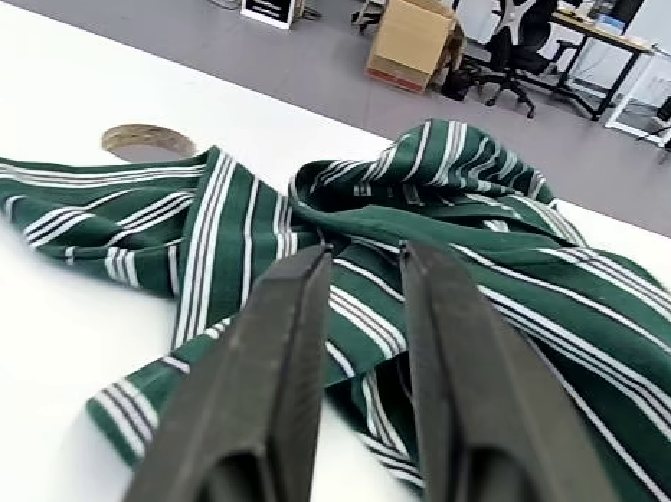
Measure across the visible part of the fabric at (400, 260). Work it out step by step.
Physical size: about 16.7 cm
Edge pixels: (379, 459), (414, 129)
Size in the image = sqrt((414 - 379)^2 + (459 - 129)^2) = 332 px
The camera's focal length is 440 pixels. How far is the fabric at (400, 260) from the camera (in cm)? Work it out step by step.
Depth = focal length * physical size / size in the image = 440 * 16.7 / 332 = 22.1 cm
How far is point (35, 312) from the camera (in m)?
0.176
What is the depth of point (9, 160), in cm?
22.6
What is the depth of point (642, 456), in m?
0.168
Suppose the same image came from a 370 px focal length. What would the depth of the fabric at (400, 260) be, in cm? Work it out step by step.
Depth = focal length * physical size / size in the image = 370 * 16.7 / 332 = 18.6 cm
